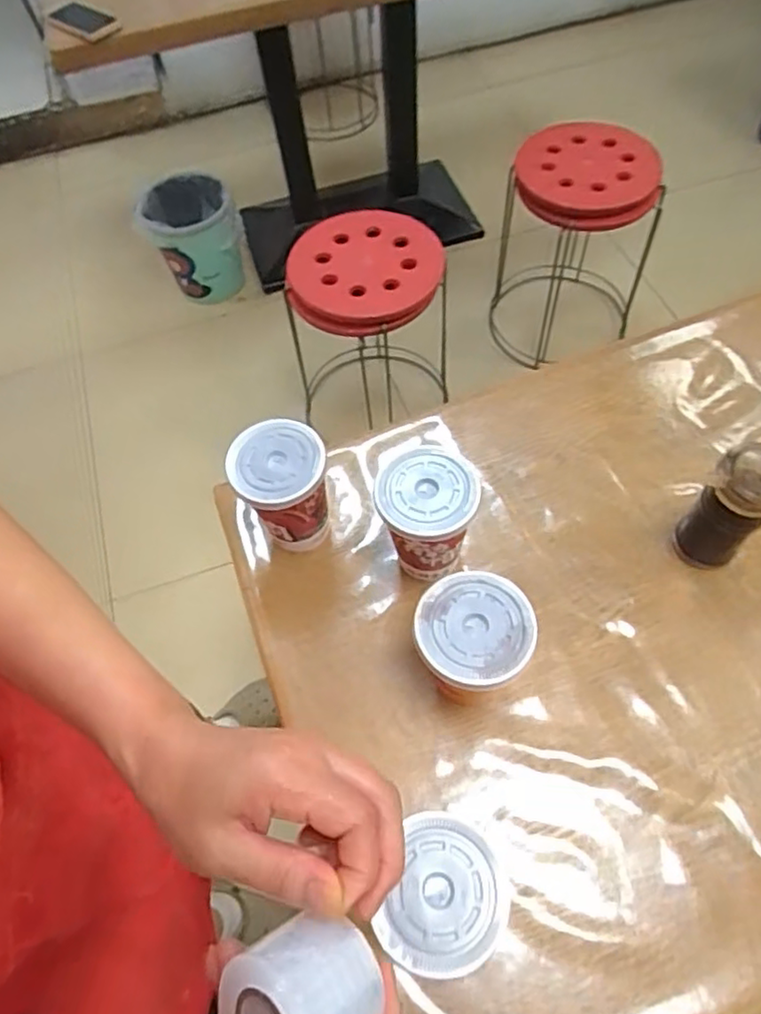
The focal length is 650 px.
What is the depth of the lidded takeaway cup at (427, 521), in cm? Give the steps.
Opposite edges: (426, 446), (426, 580)
True span ≈ 12.2 cm
Apparent span = 580 − 446 = 134 px
Distance = focal length × true span / apparent span = 650 × 12.2 / 134 = 59.2 cm
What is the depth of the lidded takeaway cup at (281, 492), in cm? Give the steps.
Opposite edges: (285, 418), (285, 547)
True span ≈ 12.1 cm
Apparent span = 547 − 418 = 129 px
Distance = focal length × true span / apparent span = 650 × 12.1 / 129 = 61.0 cm
